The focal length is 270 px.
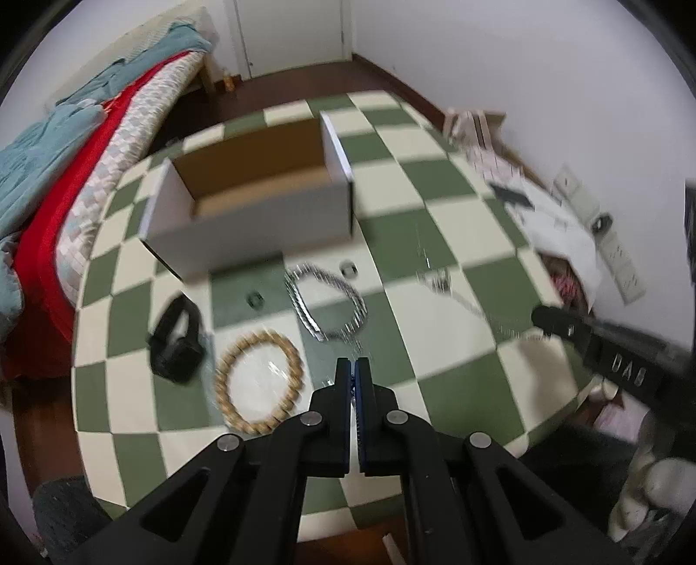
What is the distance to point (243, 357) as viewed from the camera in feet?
0.616

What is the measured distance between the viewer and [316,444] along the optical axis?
69 millimetres

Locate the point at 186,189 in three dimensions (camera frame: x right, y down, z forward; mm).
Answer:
(-182, -117, 240)

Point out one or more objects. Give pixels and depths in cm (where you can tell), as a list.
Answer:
- black clip (176, 343): 16.2 cm
- open white box (257, 209): 17.3 cm
- wooden bead bracelet (260, 383)
- chunky silver chain (329, 302)

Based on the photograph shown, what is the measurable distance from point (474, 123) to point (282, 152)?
645 mm

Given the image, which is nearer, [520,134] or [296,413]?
[296,413]

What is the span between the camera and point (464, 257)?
223mm

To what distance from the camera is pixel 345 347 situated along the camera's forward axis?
0.627 ft

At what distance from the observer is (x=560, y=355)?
0.592 ft

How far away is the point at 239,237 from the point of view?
7.53 inches

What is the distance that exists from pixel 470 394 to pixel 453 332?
0.050 meters

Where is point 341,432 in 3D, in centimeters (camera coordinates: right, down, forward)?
(-0.3, 4.2, 7.5)

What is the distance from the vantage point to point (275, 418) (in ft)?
0.544

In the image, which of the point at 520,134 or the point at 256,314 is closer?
the point at 256,314

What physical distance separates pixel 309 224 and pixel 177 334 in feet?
0.485

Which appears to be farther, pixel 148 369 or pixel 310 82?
pixel 310 82

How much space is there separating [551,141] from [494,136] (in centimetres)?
19.4

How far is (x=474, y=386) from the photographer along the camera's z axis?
0.577 ft
